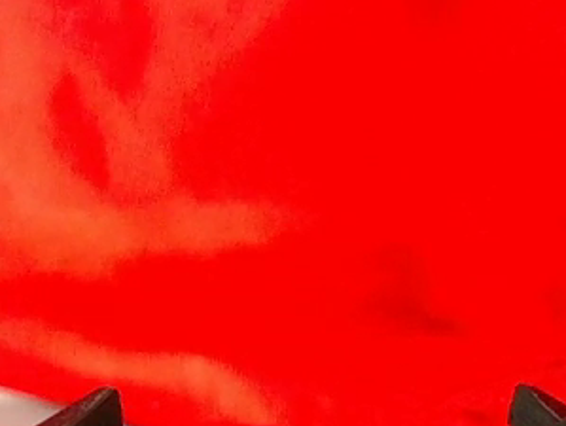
camera depth of point (362, 364): 17.8 centimeters
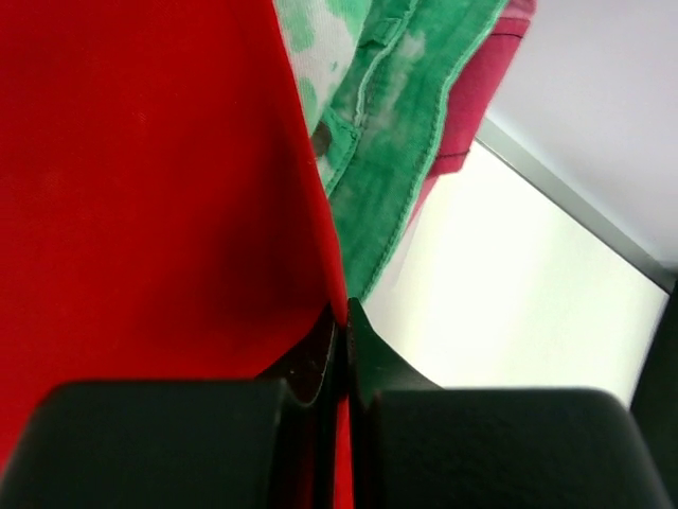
camera depth of point (533, 256): 38.1 centimeters
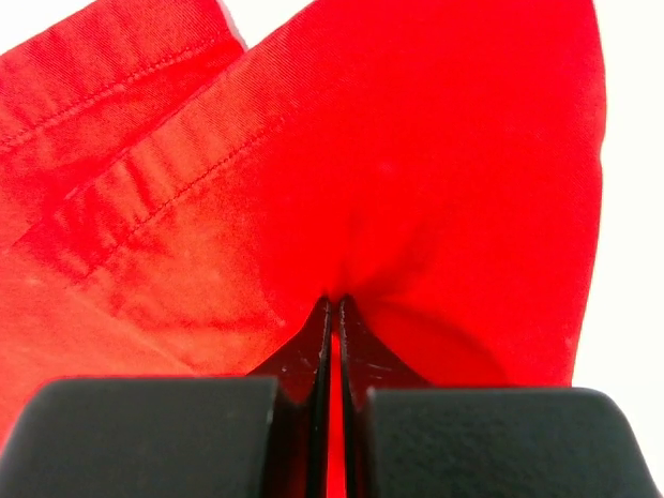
camera depth of point (615, 220): 14.7 centimeters
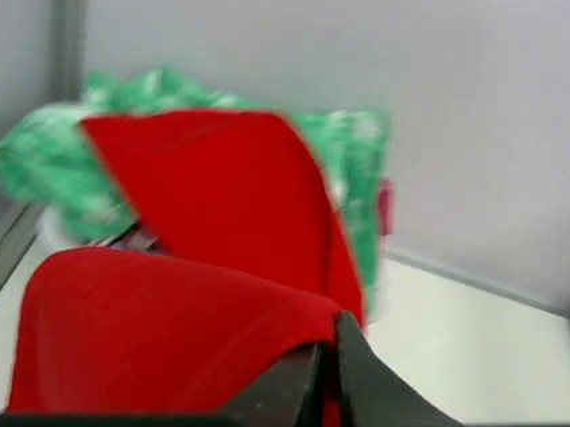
camera depth of point (351, 3): 57.9 centimeters
